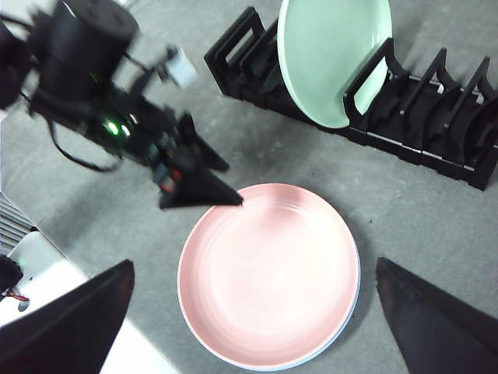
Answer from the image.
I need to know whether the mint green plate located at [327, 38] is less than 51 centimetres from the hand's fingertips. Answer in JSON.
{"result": true}
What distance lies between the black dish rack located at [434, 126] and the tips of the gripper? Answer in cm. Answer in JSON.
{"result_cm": 37.3}
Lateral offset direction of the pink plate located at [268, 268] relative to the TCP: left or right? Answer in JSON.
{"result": "right"}
